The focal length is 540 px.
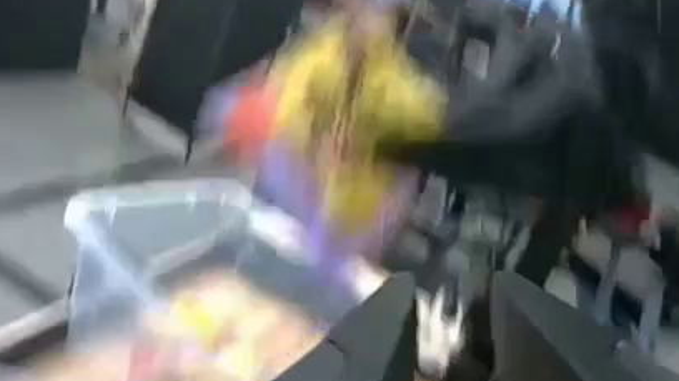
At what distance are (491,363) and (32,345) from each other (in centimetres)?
49.1

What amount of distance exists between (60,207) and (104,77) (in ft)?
5.902

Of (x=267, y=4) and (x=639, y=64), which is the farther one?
(x=267, y=4)

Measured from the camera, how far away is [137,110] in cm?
336.9

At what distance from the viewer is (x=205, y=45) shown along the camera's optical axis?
2.968 meters

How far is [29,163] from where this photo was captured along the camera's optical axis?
2586 mm

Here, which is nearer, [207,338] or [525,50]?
[525,50]

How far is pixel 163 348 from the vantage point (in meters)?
0.581

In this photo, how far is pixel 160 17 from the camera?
3057mm

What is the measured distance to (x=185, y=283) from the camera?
697mm

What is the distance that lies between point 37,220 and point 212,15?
131.6 centimetres

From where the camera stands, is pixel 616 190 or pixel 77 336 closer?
pixel 616 190

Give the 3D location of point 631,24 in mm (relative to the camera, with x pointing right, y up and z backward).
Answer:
(112, 64, -195)

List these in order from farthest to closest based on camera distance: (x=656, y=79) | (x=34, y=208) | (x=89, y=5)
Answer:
(x=89, y=5)
(x=34, y=208)
(x=656, y=79)

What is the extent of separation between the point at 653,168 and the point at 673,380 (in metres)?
0.171

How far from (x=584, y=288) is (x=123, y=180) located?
2.219m

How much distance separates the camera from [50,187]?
245.0cm

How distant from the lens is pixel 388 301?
8.7 cm

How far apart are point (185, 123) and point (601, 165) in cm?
317.3

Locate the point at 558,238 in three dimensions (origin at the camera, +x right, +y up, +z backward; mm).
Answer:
(237, -52, -557)

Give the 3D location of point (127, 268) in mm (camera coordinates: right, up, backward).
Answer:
(-163, -61, -445)

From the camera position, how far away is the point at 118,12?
4.379 meters

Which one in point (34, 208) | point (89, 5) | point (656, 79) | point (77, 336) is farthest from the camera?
point (89, 5)
